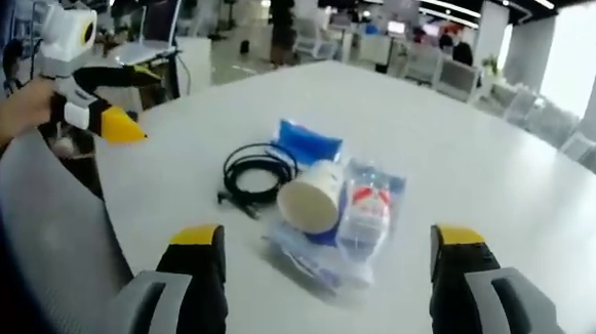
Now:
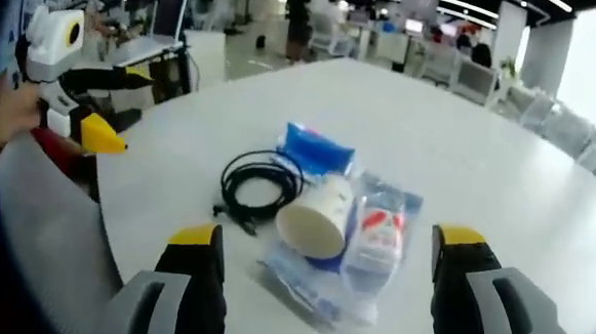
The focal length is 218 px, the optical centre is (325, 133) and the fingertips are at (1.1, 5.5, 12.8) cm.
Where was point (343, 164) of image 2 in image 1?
[332, 153]
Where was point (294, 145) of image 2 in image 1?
[288, 139]
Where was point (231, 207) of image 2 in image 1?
[233, 194]
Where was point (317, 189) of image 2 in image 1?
[311, 172]
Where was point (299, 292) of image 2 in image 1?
[301, 262]
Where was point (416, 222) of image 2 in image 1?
[402, 201]
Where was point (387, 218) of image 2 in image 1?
[374, 193]
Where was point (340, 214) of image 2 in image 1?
[334, 191]
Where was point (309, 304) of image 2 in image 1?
[311, 272]
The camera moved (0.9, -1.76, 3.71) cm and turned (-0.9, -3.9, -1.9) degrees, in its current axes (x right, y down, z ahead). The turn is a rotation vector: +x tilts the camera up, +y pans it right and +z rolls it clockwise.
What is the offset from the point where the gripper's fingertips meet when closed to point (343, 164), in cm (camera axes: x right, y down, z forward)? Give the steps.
Same point in image 1: (332, 153)
Lens distortion: small
Corrected for the turn = (332, 153) rotated by (0.9, 3.9, 1.9) degrees = (346, 150)
Shift in y = 150 − 164 = -14 px
Pixels from centre = 150 − 133 = 17 px
Depth = (focal length × move down − pixels from centre × move ahead) / shift = (218 × (-1.76) − 17 × 3.71) / (-14) = (-383.68 − 63.07) / (-14) = -446.75 / (-14) = 31.9 cm
Right of the camera = (x − centre x) × depth / focal length = (343 − 325) × 31.9 / 218 = 2.6 cm
Down from the camera = (y − centre y) × depth / focal length = (164 − 133) × 31.9 / 218 = 4.5 cm
From the fingertips = (right, down, depth) − fingertips = (2.6, 4.5, 31.9) − (1.1, 5.5, 12.8) = (1.5, -1.0, 19.1) cm
Would the fingertips close on that exact spot? no
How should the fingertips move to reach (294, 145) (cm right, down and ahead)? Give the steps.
Same point in image 1: (288, 139)
Lens distortion: too large to triangulate
Depth by eye ≈ 35.5 cm
Right of the camera ≈ -5.0 cm
Down from the camera ≈ 2.1 cm
From the fingertips = (right, down, depth) − fingertips = (-5.0, 2.1, 35.5) − (1.1, 5.5, 12.8) = (-6.1, -3.4, 22.7) cm
Would the fingertips close on that exact spot? no
